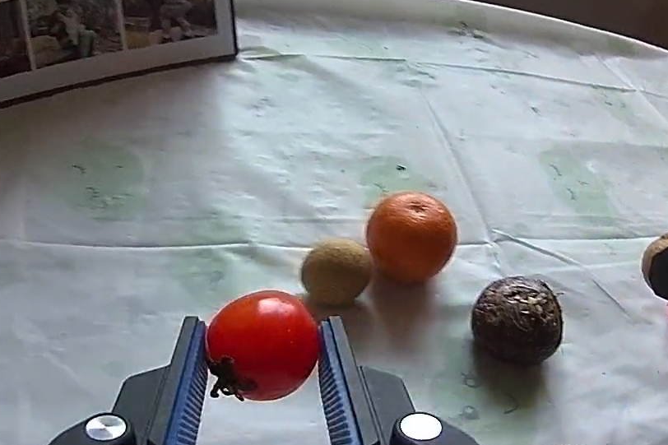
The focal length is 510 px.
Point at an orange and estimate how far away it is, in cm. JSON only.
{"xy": [410, 236], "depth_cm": 19.5}
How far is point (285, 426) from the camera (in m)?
0.160
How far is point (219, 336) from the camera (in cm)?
11.0
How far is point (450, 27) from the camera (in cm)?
42.2
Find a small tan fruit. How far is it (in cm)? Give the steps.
Location: (335, 272)
Edge pixels: (300, 273), (373, 273)
Size in the image = 373 - 300 = 73 px
Physical size ≈ 2.8 cm
Depth = focal length · physical size / size in the image = 510 · 2.8 / 73 = 19.6 cm
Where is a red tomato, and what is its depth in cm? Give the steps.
Location: (262, 343)
Edge pixels: (205, 345), (320, 345)
Size in the image = 320 - 205 = 115 px
Physical size ≈ 2.6 cm
Depth = focal length · physical size / size in the image = 510 · 2.6 / 115 = 11.5 cm
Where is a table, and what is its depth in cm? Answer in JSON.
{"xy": [429, 96], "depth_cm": 32.8}
